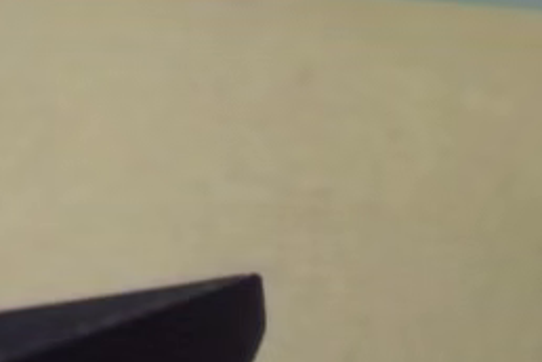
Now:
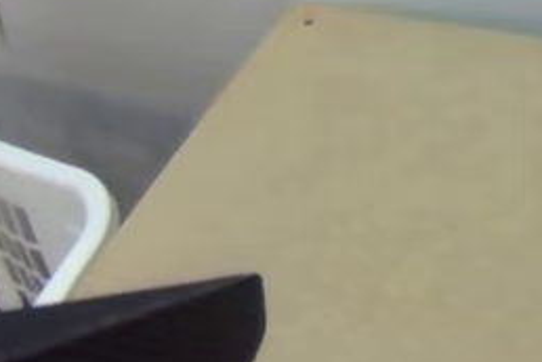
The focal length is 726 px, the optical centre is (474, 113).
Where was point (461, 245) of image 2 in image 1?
[53, 275]
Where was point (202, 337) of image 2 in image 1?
on the gripper
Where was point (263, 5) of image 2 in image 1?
out of view
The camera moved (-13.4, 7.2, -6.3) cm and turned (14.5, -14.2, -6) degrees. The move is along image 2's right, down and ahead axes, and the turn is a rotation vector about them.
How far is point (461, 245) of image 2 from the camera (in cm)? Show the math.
In image 1: (53, 275)
Lens distortion: too large to triangulate
Estimated depth ≈ 38.8 cm
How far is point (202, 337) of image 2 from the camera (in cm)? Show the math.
In image 1: it moves with the camera, so can't triangulate
Estimated depth ≈ 8.6 cm
